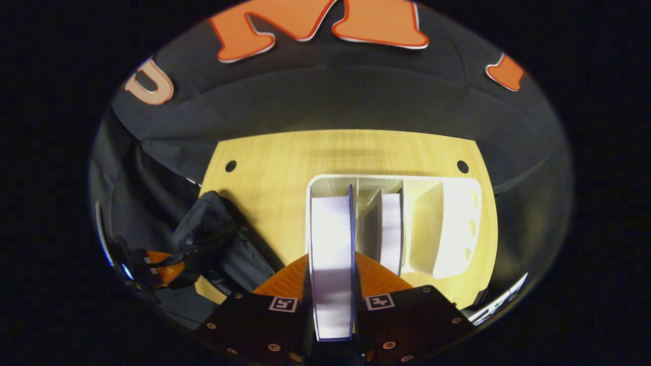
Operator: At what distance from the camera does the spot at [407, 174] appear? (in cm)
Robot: approx. 45.6 cm
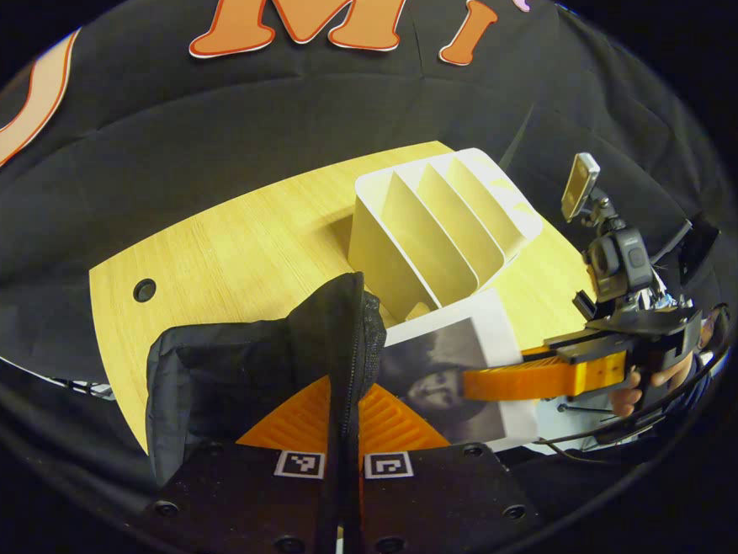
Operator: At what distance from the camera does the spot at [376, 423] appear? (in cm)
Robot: approx. 9.3 cm
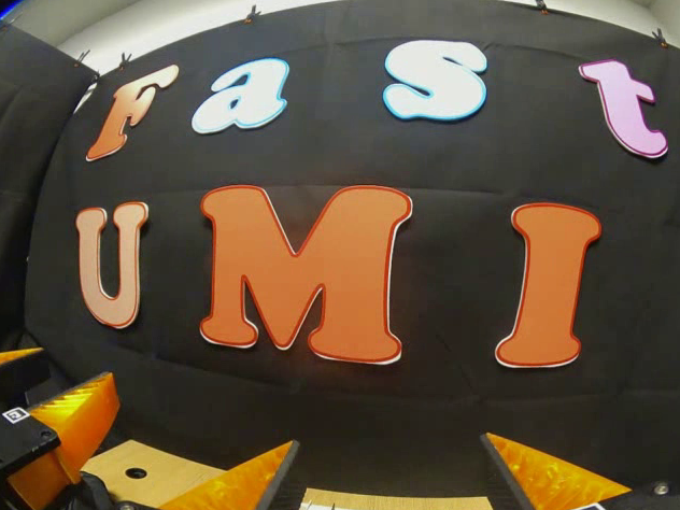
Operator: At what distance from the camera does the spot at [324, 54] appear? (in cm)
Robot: approx. 63.9 cm
